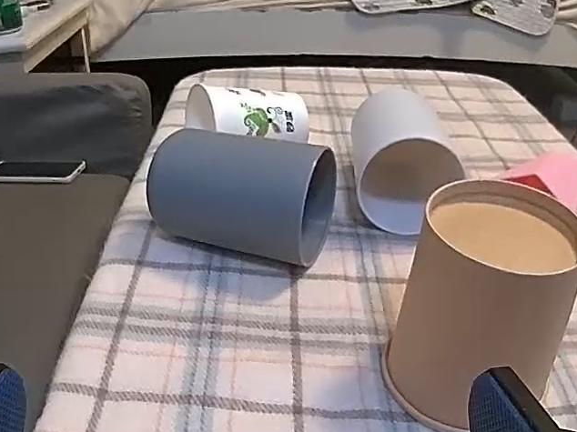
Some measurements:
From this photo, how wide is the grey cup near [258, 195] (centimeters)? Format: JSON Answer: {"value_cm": 6.6}
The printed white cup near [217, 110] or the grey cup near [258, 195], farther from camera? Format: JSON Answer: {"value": "printed white cup"}
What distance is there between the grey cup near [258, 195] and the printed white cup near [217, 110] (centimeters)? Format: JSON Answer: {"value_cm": 10.9}
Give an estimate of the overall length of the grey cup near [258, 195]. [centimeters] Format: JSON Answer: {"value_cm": 11.8}
